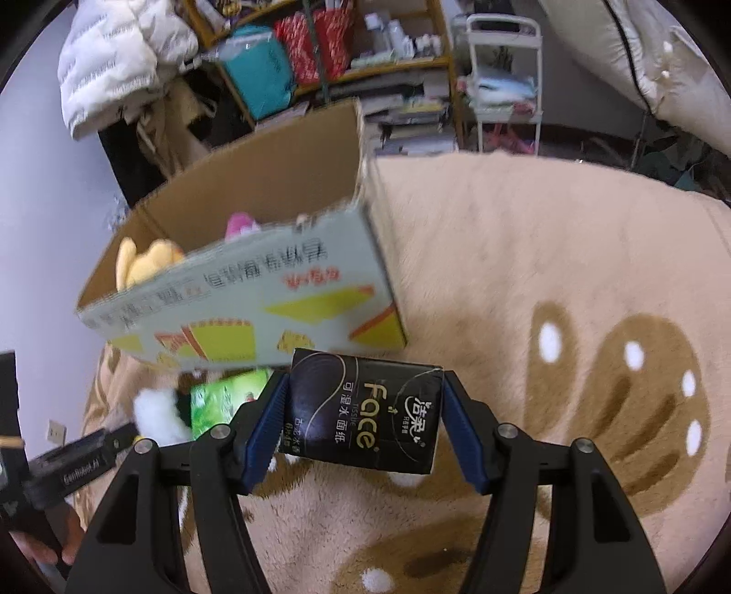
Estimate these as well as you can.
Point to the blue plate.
Not in frame
